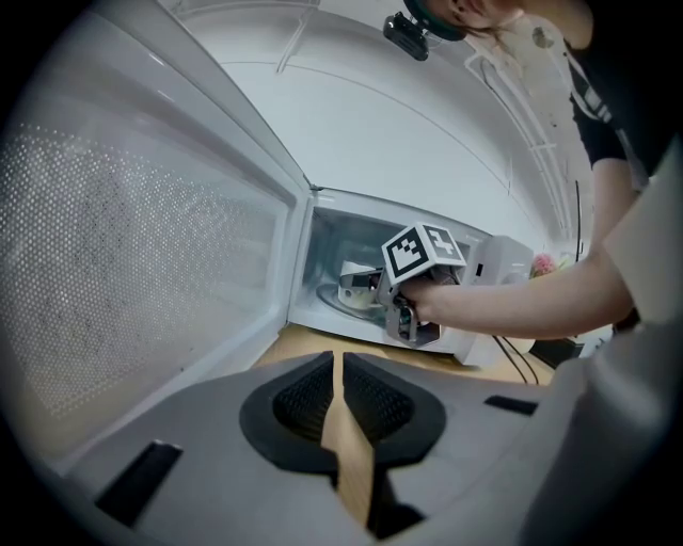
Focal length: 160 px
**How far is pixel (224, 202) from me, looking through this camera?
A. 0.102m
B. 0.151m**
A

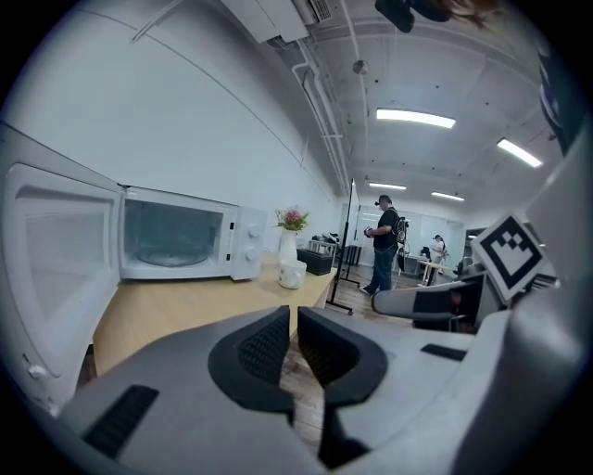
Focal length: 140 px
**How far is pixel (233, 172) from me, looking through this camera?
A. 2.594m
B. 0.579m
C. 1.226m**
C

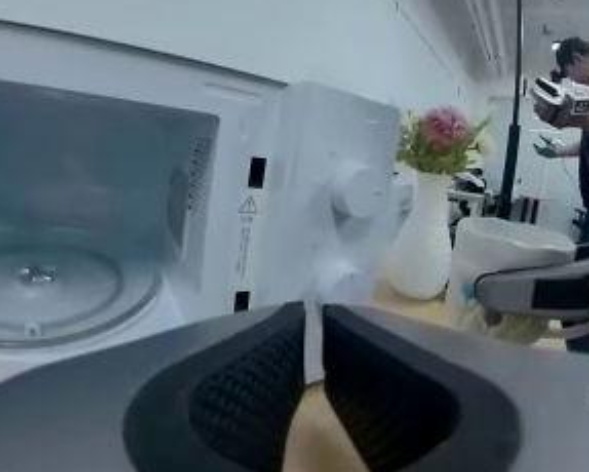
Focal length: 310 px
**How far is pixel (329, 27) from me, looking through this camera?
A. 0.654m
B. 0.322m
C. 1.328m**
C

